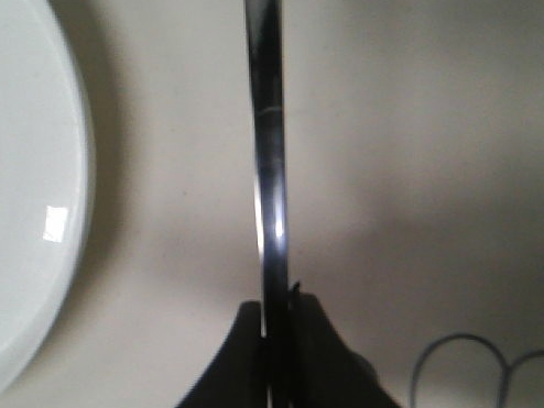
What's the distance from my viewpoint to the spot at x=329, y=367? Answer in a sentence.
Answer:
The range from the camera to the spot at x=329, y=367 is 0.085m.
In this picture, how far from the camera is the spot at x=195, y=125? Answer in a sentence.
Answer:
The spot at x=195, y=125 has a depth from the camera of 0.164m.
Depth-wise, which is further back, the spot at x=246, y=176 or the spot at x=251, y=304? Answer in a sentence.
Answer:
Between the spot at x=246, y=176 and the spot at x=251, y=304, the greater distance from the camera belongs to the spot at x=246, y=176.
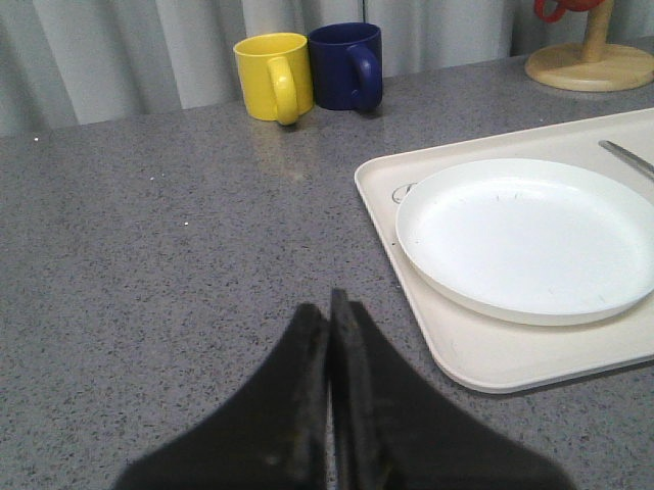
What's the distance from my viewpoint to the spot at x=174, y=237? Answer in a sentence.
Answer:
The range from the camera to the spot at x=174, y=237 is 0.431m.
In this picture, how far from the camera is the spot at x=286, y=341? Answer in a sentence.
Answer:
The spot at x=286, y=341 has a depth from the camera of 0.099m.
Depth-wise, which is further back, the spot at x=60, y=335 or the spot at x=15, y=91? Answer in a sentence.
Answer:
Between the spot at x=60, y=335 and the spot at x=15, y=91, the greater distance from the camera belongs to the spot at x=15, y=91.
